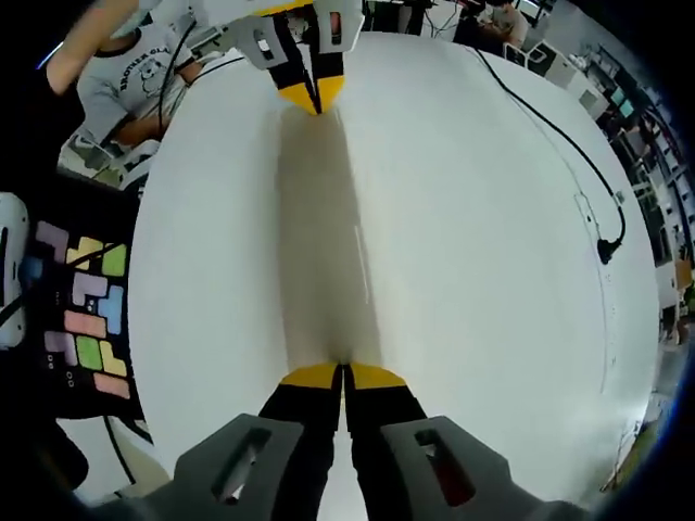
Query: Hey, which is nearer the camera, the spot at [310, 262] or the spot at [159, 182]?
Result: The spot at [310, 262]
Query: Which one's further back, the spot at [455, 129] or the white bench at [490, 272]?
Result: The spot at [455, 129]
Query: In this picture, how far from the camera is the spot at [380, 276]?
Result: 16 centimetres
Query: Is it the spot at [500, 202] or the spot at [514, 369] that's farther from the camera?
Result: The spot at [500, 202]
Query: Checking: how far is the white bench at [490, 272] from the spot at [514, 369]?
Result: 9 centimetres
